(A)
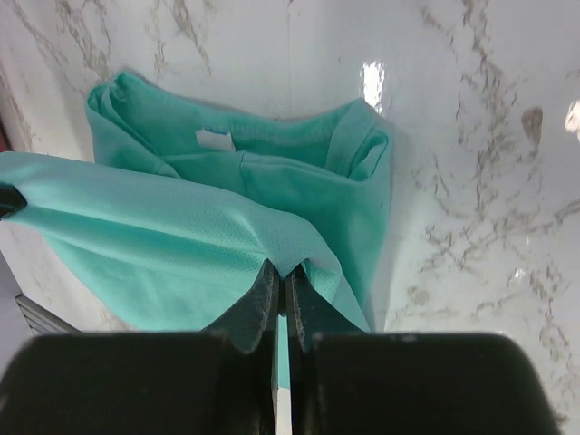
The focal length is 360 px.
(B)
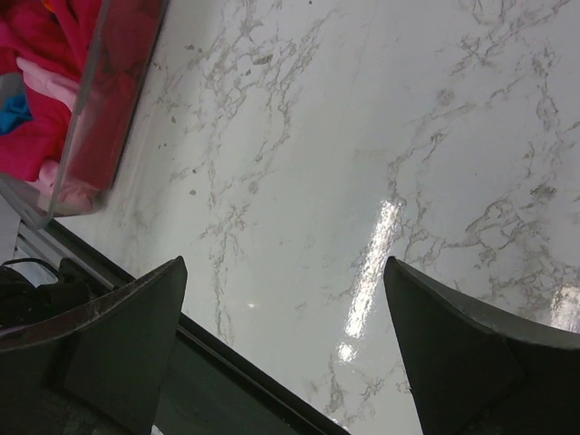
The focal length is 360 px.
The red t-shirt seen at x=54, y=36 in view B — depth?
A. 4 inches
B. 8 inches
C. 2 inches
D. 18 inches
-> D
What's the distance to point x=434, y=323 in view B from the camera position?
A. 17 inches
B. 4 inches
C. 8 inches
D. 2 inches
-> B
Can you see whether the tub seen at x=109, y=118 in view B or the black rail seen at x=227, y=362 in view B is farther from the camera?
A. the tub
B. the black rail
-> A
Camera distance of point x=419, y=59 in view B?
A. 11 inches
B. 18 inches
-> A
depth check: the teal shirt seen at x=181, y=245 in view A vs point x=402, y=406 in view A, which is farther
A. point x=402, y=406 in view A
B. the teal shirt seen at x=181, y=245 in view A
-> B
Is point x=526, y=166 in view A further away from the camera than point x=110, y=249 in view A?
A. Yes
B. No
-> B
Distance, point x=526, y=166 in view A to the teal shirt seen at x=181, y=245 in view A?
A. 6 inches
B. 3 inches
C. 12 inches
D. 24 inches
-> A
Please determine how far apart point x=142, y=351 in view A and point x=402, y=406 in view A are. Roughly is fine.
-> 1 inch
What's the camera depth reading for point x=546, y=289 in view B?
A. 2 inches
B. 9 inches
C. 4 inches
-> B
